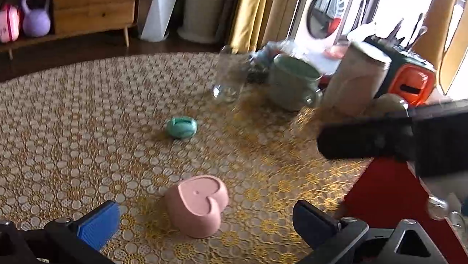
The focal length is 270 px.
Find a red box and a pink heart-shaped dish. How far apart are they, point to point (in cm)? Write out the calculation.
Red box: at (401, 205), depth: about 23.1 cm
Pink heart-shaped dish: at (198, 205), depth: about 26.2 cm
Offset in the image plane: about 21.9 cm
Depth offset = 26.2 - 23.1 = 3.1 cm
Straight-line distance = sqrt(offset in the image plane^2 + depth offset^2) = sqrt(21.9^2 + 3.1^2) = 22.1 cm
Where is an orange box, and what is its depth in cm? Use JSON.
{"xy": [410, 83], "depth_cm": 47.9}
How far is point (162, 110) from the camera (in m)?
0.403
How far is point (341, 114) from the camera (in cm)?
49.1
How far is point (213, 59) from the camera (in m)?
0.564
